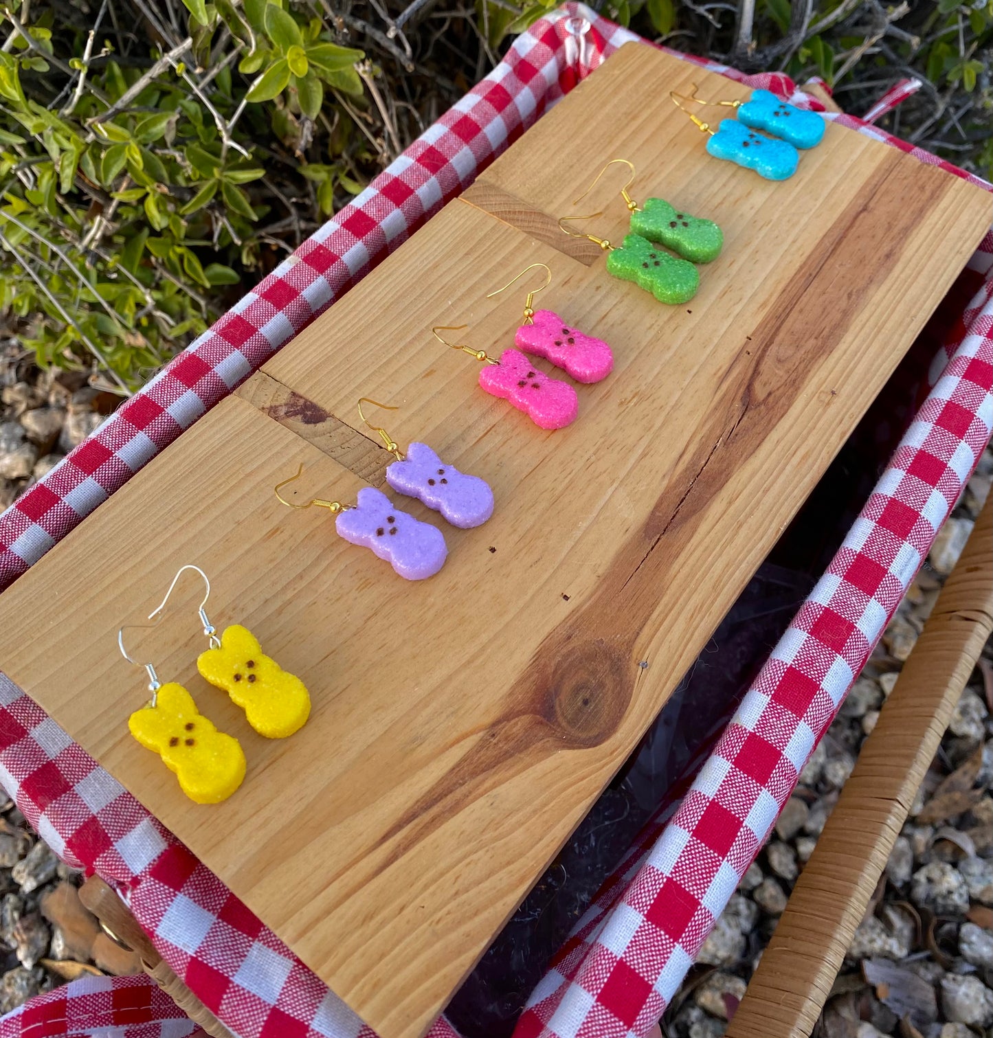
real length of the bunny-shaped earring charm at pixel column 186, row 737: 4.1 centimeters
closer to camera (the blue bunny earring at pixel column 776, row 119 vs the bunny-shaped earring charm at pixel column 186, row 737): the bunny-shaped earring charm
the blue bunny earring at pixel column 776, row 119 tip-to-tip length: 3.7 centimeters
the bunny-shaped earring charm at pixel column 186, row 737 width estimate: 1.3 centimeters
